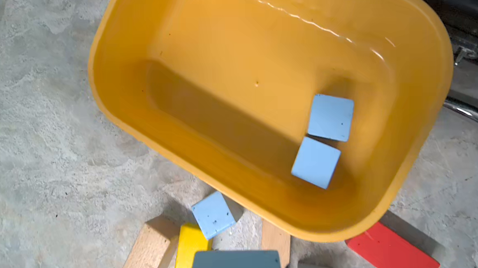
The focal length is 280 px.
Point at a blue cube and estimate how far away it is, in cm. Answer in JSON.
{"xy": [316, 156], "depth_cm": 21.3}
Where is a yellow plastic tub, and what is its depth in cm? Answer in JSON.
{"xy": [240, 25], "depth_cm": 26.1}
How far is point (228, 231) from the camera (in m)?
0.259
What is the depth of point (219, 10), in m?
0.266
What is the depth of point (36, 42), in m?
0.320
